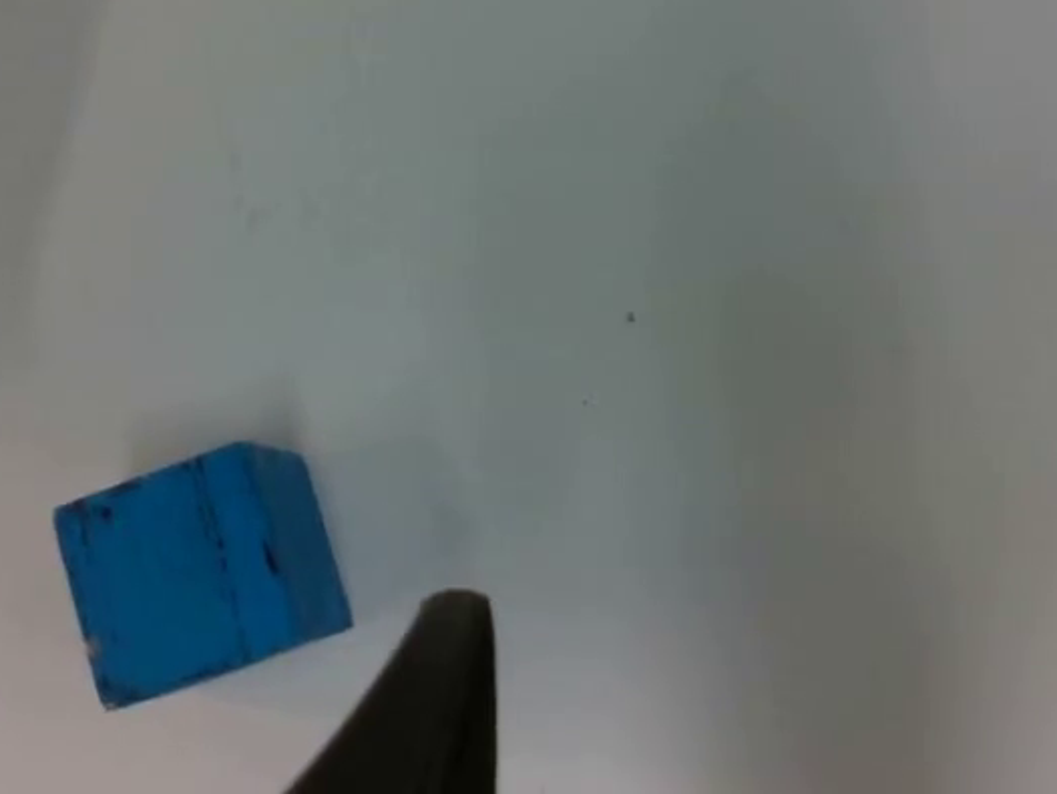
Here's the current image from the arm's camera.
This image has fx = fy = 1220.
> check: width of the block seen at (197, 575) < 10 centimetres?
yes
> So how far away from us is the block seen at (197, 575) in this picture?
28.7 centimetres
